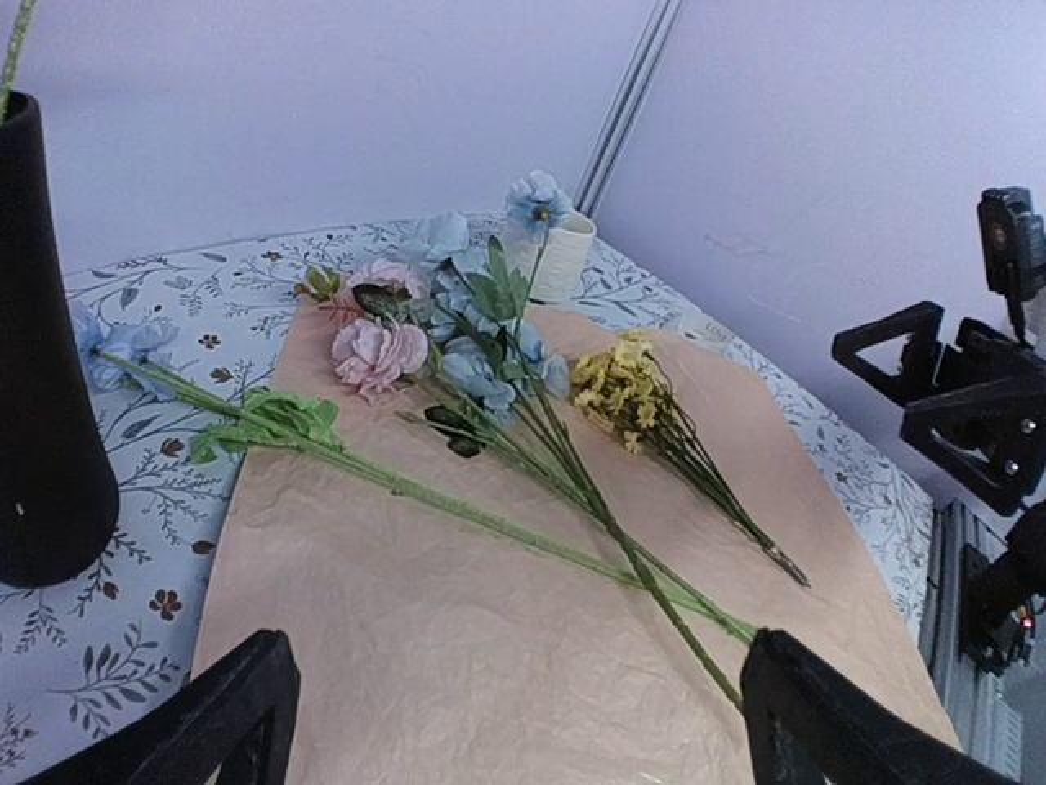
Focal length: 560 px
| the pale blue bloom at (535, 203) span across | 5.1 cm. |
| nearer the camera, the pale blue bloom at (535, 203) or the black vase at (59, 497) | The black vase. |
